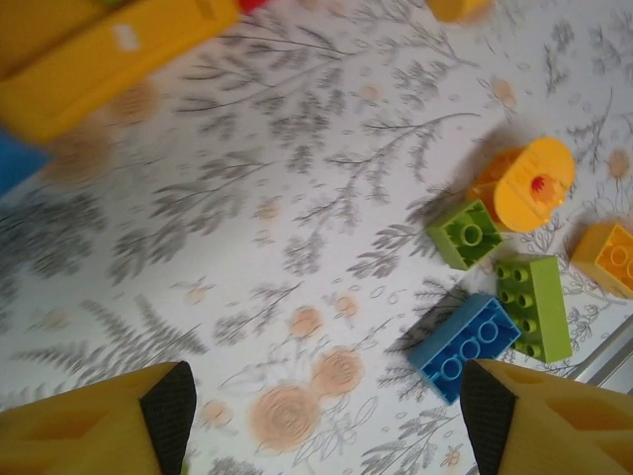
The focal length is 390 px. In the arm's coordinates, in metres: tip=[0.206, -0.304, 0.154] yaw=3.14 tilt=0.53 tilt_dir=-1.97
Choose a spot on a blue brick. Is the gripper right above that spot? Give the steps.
Blue brick: at (465, 346)
Where the gripper would land: (274, 304)
Gap right in the image ≈ 0.116 m
Gap up in the image ≈ -0.029 m
Image right, in the arm's axes = (cos(yaw), sin(yaw)) = (cos(3.14), sin(3.14)) = (-1.000, 0.002)
Image up, in the arm's axes = (-sin(yaw), cos(yaw)) = (-0.002, -1.000)
Move = gap right × image right + gap up × image up = 0.116 × (-1.000, 0.002) + (-0.029) × (-0.002, -1.000) = (-0.116, 0.029) m
New position = tip + move = (0.206, -0.304) + (-0.116, 0.029) = (0.090, -0.275) m
Length of the move = √((-0.116)² + 0.029²) = 0.120 m
Lined up (within 0.02 m)? 0.120 ≥ 0.02, so no
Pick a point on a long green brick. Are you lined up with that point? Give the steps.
Long green brick: at (534, 307)
Where the gripper would land: (274, 304)
Gap right in the image ≈ 0.154 m
Gap up in the image ≈ -0.005 m
Image right, in the arm's axes = (cos(yaw), sin(yaw)) = (cos(3.14), sin(3.14)) = (-1.000, 0.002)
Image up, in the arm's axes = (-sin(yaw), cos(yaw)) = (-0.002, -1.000)
Move = gap right × image right + gap up × image up = 0.154 × (-1.000, 0.002) + (-0.005) × (-0.002, -1.000) = (-0.154, 0.005) m
New position = tip + move = (0.206, -0.304) + (-0.154, 0.005) = (0.052, -0.299) m
Length of the move = √((-0.154)² + 0.005²) = 0.154 m
Lined up (within 0.02 m)? 0.154 ≥ 0.02, so no
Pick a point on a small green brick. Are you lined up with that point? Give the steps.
Small green brick: at (465, 233)
Where the gripper would land: (274, 304)
Gap right in the image ≈ 0.118 m
Gap up in the image ≈ 0.041 m
Image right, in the arm's axes = (cos(yaw), sin(yaw)) = (cos(3.14), sin(3.14)) = (-1.000, 0.002)
Image up, in the arm's axes = (-sin(yaw), cos(yaw)) = (-0.002, -1.000)
Move = gap right × image right + gap up × image up = 0.118 × (-1.000, 0.002) + 0.041 × (-0.002, -1.000) = (-0.118, -0.041) m
New position = tip + move = (0.206, -0.304) + (-0.118, -0.041) = (0.088, -0.345) m
Length of the move = √((-0.118)² + (-0.041)²) = 0.125 m
Lined up (within 0.02 m)? 0.125 ≥ 0.02, so no
